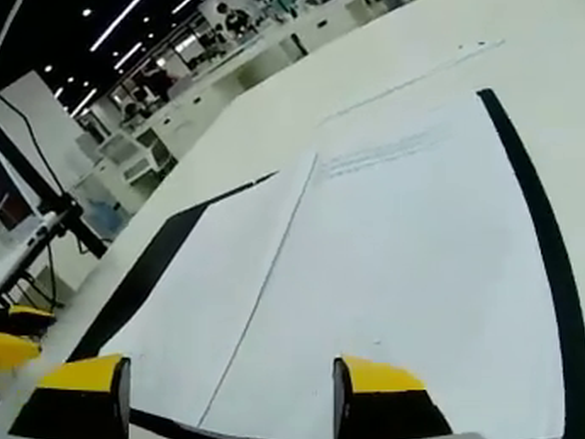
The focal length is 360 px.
From the camera's point of view, is the spot at pixel (161, 278) more than 20 cm away? yes
Estimate how far from the lens the spot at pixel (409, 407) is. It's about 8.4 cm away.
If I drew a straight line from the spot at pixel (194, 350) to the spot at pixel (409, 407), how long would it be? Around 20.0 cm.
